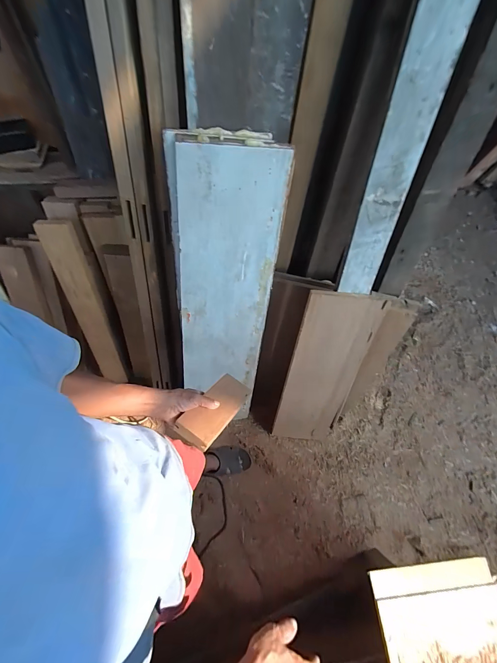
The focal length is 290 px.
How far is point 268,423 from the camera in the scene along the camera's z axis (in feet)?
4.453

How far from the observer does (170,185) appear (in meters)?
0.686

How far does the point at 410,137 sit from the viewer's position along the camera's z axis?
2.069ft

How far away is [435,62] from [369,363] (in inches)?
36.46

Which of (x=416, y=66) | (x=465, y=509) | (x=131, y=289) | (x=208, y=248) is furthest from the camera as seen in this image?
(x=465, y=509)

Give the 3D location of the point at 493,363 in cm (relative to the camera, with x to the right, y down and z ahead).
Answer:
(143.4, 18.9, 168.2)

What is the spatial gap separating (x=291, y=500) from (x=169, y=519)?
38.55 inches

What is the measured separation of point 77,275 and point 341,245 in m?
0.933

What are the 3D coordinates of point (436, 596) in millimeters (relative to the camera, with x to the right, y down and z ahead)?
(371, 522, 566)

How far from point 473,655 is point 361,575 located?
60.1 cm

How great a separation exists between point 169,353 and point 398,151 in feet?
3.184

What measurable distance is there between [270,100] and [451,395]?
1631 millimetres

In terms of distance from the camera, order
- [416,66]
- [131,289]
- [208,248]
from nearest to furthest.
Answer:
[416,66] → [208,248] → [131,289]

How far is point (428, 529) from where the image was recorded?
1247 millimetres

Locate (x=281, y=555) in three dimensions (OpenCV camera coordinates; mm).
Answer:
(132, 894, 1147)

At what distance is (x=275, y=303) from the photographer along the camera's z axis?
3.548 feet

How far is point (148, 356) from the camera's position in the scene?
118.2 cm

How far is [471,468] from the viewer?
1.389 m

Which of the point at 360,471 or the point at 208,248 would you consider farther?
the point at 360,471

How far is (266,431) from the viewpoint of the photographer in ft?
4.522

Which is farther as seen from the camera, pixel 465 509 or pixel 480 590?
pixel 465 509

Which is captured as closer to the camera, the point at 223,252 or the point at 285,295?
the point at 223,252

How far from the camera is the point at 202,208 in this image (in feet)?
2.373
